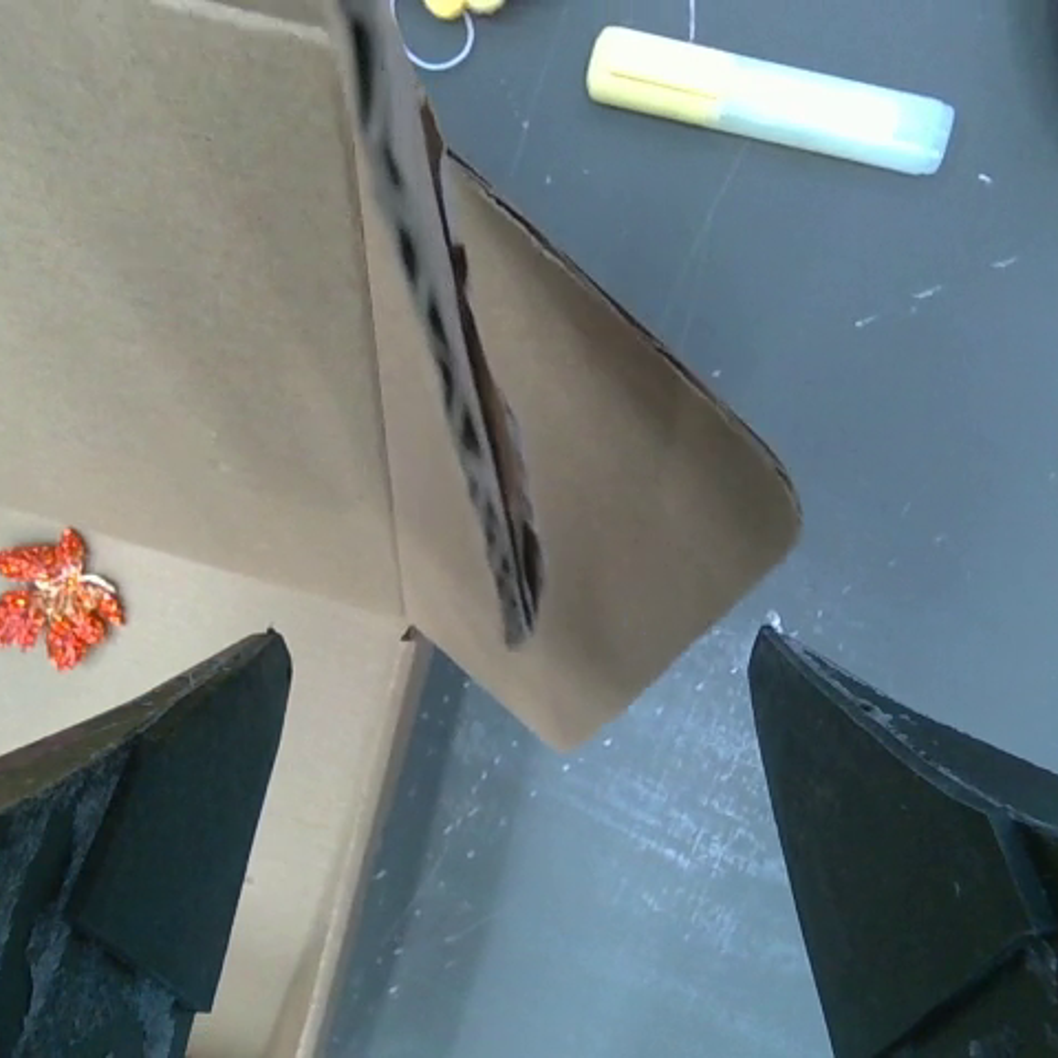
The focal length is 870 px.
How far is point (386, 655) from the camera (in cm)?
30.1
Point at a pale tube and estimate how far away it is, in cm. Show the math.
Location: (895, 131)
Edges: (592, 61), (947, 142)
Apparent size = sqrt((947 - 592)^2 + (142 - 61)^2) = 364 px
Real size ≈ 11.8 cm
Depth = focal length * real size / apparent size = 870 * 11.8 / 364 = 28.2 cm
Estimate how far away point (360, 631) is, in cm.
30.1
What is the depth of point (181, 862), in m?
0.106
